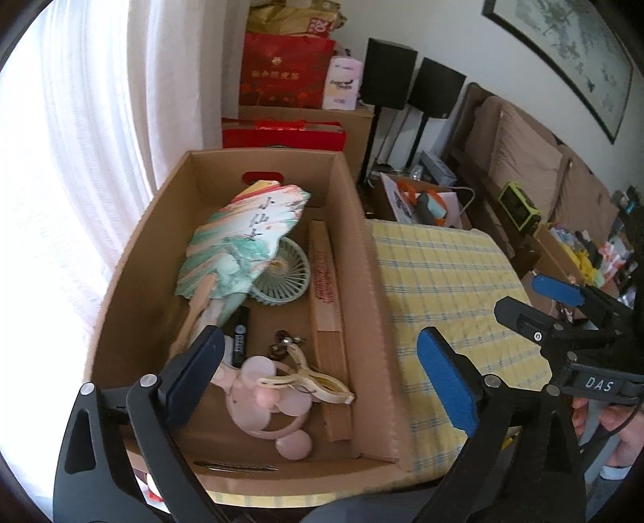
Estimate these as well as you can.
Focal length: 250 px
1. Where in the image do you see a cardboard box, and how far from the camera (in m)?
x=364, y=306, 0.200 meters
